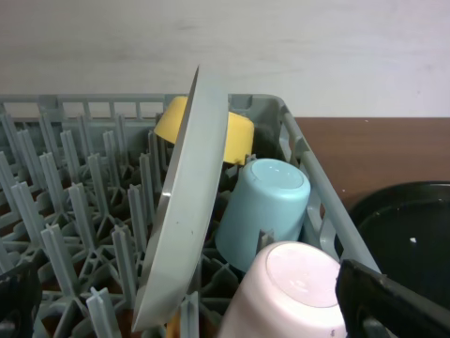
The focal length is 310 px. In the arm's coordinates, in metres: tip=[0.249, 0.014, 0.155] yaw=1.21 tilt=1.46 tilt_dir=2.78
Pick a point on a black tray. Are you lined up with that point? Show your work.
Black tray: at (422, 221)
Going straight down, the gripper lands: below the image
Error right in the image: about 0.266 m
Error up in the image: about 0.201 m
Image right, in the arm's axes = (cos(yaw), sin(yaw)) = (cos(1.21), sin(1.21)) = (0.353, 0.936)
Image up, in the arm's axes = (-sin(yaw), cos(yaw)) = (-0.936, 0.353)
Move = error right * image right + error up * image up = 0.266 * (0.353, 0.936) + 0.201 * (-0.936, 0.353) = (-0.094, 0.320) m
New position = tip + move = (0.249, 0.014) + (-0.094, 0.320) = (0.155, 0.334) m
Distance to move = sqrt((-0.094)^2 + 0.320^2) = 0.334 m
Lined up (within 0.02 m)? 0.334 >= 0.02, so no
